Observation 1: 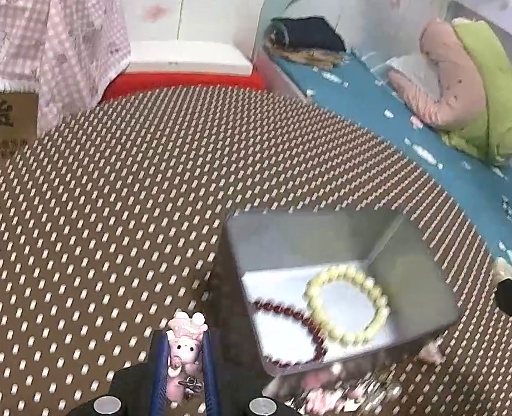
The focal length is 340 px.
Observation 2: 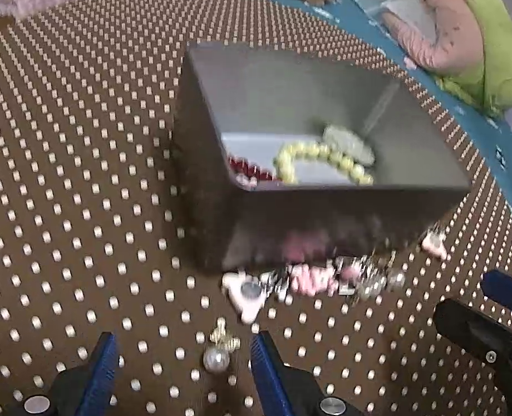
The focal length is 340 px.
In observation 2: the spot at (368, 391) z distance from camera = 155 millimeters.
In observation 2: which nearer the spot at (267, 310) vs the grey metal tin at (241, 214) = The grey metal tin at (241, 214).
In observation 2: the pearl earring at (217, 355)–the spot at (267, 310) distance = 37 millimeters.
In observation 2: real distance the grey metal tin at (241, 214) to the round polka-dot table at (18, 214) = 121 millimeters.
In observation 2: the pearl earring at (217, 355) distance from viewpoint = 138 millimeters.
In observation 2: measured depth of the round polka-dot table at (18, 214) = 150 millimeters.
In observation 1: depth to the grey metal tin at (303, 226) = 230 millimeters.
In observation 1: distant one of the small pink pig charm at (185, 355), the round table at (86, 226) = The round table.
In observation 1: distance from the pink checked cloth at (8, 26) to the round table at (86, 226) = 729 millimeters.
